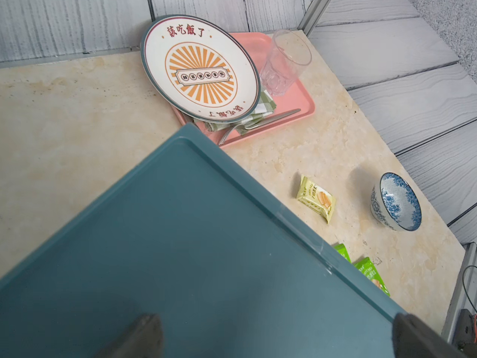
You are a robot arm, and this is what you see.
Tell me how much farther the gripper must advance to line up with the green packet at pixel [366, 263].
Answer: approx. 0.262 m
Give the horizontal offset in the image from the fingertips to the green packet at pixel [366, 263].
Answer: right by 0.172 m
